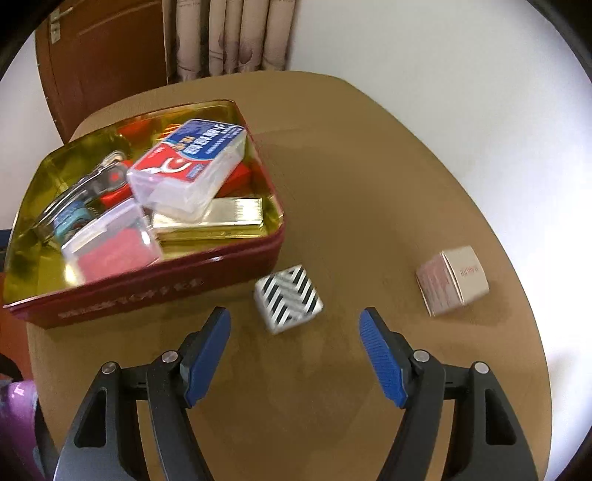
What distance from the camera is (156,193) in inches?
4.81

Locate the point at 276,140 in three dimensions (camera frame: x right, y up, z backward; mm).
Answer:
(-22, 130, -246)

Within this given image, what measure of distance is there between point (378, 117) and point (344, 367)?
0.389m

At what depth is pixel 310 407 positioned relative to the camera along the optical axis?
125 mm

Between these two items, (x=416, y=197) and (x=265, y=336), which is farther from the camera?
(x=416, y=197)

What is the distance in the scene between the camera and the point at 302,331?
5.96 inches

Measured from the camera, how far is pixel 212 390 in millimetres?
121

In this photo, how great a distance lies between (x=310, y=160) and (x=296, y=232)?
0.327 ft

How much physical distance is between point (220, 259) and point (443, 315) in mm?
196

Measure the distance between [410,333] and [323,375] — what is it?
3.19 inches

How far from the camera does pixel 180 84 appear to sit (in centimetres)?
31.4

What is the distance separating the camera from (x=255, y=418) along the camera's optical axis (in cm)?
11.5

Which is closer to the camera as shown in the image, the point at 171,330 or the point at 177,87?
the point at 171,330

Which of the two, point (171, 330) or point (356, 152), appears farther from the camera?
point (356, 152)

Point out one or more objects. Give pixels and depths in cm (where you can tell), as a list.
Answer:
- round table (370,184): 23.5 cm
- wooden door (103,55)
- black-and-white striped cube (289,303): 13.2 cm
- beige box (453,281): 14.3 cm
- gold bar box (218,218): 14.2 cm

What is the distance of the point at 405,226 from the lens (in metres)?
0.214

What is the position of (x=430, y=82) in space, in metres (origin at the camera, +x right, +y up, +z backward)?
(0.231, 0.284, -0.252)

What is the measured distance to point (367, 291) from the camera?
0.174 metres
